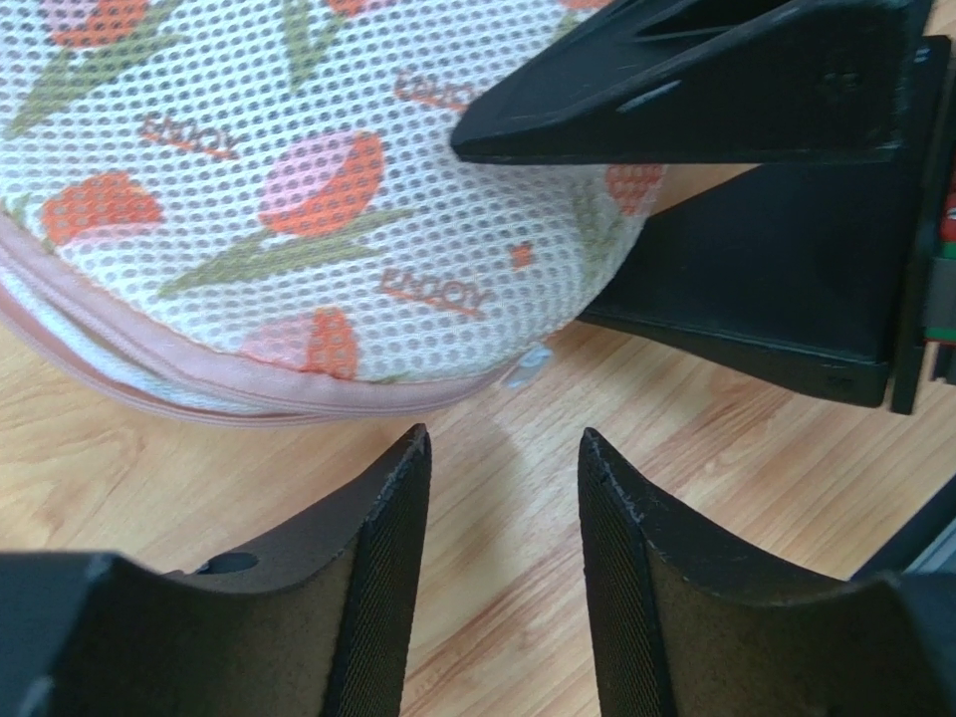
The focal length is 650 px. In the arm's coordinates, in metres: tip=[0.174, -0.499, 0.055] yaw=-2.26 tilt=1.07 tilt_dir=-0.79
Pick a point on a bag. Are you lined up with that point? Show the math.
Bag: at (229, 232)
Going straight down, the gripper lands at: (477, 455)
Error right in the image ~ -0.059 m
Error up in the image ~ 0.041 m
Image right, in the arm's axes = (cos(yaw), sin(yaw)) = (cos(-2.26), sin(-2.26)) = (-0.636, -0.772)
Image up, in the arm's axes = (-sin(yaw), cos(yaw)) = (0.772, -0.636)
Move = error right * image right + error up * image up = -0.059 * (-0.636, -0.772) + 0.041 * (0.772, -0.636) = (0.069, 0.019) m
New position = tip + move = (0.174, -0.499) + (0.069, 0.019) = (0.243, -0.480) m
Length of the move = sqrt(0.069**2 + 0.019**2) = 0.072 m
Lined up (within 0.02 m)? 0.072 >= 0.02, so no
